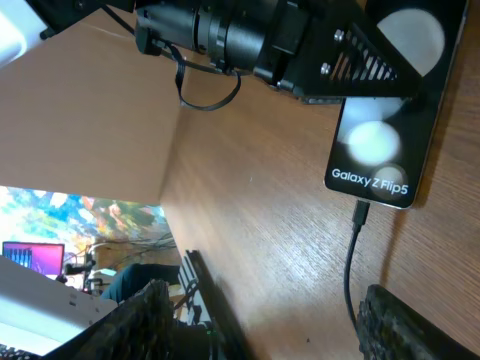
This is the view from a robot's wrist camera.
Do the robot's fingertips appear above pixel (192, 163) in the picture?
No.
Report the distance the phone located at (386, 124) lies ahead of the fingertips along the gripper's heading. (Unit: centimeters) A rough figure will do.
Around 19 cm forward.
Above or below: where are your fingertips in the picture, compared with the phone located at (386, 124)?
The fingertips appear below the phone located at (386, 124) in the picture.
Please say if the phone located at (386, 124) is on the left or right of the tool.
My answer: right.
